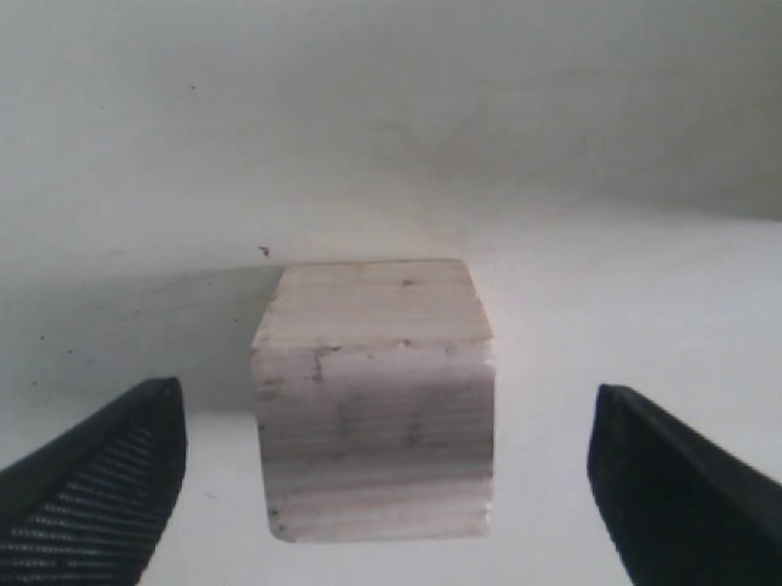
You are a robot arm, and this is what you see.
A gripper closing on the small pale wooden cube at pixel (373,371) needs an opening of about 0.047 meters.
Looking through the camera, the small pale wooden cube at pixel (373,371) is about 0.119 meters away.
